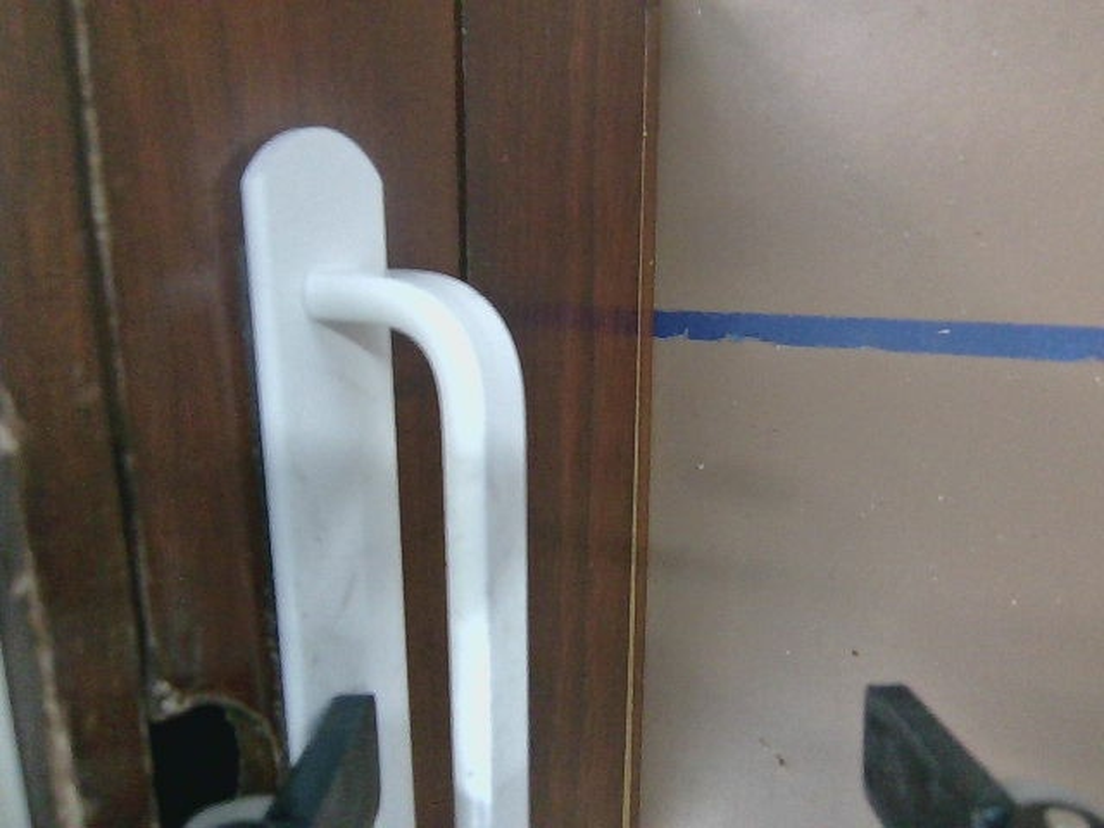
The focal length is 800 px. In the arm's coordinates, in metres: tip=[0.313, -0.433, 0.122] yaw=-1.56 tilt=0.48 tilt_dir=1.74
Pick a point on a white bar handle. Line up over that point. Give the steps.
White bar handle: pixel (464, 551)
Spot straight below the gripper: (616, 708)
Error right in the image ≈ -0.008 m
Error up in the image ≈ 0.045 m
Image right, in the arm's axes = (cos(yaw), sin(yaw)) = (cos(-1.56), sin(-1.56)) = (0.011, -1.000)
Image up, in the arm's axes = (-sin(yaw), cos(yaw)) = (1.000, 0.011)
Move = error right * image right + error up * image up = -0.008 * (0.011, -1.000) + 0.045 * (1.000, 0.011) = (0.045, 0.008) m
Target = tip + move = (0.313, -0.433) + (0.045, 0.008) = (0.358, -0.425) m
Length of the move = sqrt(0.045^2 + 0.008^2) = 0.046 m
Already lined up (within 0.02 m)? 0.046 >= 0.02, so no
